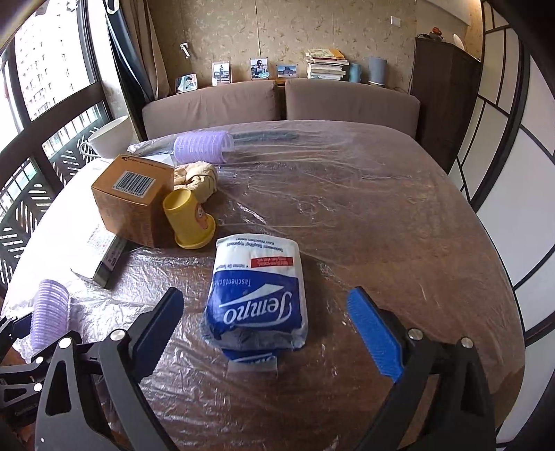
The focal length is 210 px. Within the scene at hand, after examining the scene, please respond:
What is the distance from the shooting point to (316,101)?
107.0 cm

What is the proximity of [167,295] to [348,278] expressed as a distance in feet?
0.371

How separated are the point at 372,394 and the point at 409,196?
187mm

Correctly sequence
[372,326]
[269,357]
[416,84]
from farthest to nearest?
[416,84]
[269,357]
[372,326]

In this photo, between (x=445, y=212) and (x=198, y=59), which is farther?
(x=198, y=59)

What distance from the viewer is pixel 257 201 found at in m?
0.194

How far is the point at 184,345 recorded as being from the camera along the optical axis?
0.115 meters

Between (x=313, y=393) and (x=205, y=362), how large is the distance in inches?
2.58

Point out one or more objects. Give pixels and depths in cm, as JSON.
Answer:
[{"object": "crumpled cloth", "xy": [198, 177], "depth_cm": 19.1}]

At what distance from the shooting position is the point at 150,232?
0.499 feet

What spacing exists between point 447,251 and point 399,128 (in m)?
1.410

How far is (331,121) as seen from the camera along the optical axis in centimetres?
31.7

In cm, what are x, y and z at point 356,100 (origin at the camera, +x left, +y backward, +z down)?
(-54.2, -102.8, -81.9)

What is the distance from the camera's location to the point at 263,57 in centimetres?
109.9

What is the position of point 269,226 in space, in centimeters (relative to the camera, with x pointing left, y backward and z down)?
(-0.2, -17.3, -0.7)

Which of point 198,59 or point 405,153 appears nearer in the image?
point 405,153

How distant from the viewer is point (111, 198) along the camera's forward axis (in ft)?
0.409

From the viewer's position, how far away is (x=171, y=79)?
3.769 feet
